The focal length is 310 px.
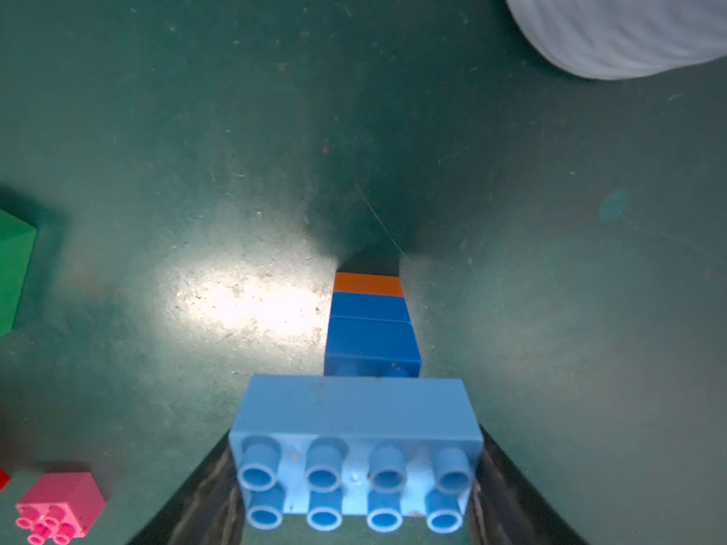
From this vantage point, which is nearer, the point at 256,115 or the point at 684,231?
the point at 256,115

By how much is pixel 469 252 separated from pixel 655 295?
101mm

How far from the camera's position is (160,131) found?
12.7 cm

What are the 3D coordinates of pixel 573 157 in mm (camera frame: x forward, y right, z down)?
(140, 92, -47)

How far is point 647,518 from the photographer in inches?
9.27

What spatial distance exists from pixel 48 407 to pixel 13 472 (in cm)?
7.0

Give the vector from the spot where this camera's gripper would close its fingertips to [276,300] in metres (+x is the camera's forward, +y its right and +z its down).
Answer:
(0.063, -0.041, -0.036)

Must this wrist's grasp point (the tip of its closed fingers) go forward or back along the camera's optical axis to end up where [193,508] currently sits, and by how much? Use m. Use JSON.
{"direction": "back", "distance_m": 0.027}

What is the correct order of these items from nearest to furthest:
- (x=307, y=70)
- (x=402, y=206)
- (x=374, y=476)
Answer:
(x=374, y=476) < (x=307, y=70) < (x=402, y=206)

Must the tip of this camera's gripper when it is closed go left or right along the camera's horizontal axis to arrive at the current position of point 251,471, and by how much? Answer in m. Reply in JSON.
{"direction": "left", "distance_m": 0.023}

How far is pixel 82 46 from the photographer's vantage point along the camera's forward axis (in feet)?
0.38

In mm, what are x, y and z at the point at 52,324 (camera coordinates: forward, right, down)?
(158, -171, 27)

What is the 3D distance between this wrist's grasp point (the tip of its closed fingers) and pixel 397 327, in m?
0.04

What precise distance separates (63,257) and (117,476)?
0.15 meters

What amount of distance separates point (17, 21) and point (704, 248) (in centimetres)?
31.5

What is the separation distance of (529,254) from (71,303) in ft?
0.78

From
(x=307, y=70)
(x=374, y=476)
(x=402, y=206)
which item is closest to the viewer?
(x=374, y=476)

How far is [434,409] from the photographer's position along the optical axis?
84 mm

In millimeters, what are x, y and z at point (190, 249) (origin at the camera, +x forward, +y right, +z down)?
(146, -86, -11)

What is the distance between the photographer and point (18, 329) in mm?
158

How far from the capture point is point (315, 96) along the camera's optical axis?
125 millimetres

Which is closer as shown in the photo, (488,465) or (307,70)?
(488,465)

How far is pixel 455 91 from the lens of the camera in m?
0.13

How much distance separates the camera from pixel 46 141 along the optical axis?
0.412 feet

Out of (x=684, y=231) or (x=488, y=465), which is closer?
(x=488, y=465)

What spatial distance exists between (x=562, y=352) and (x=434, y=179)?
0.389 ft

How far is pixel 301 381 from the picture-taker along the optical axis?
0.09m
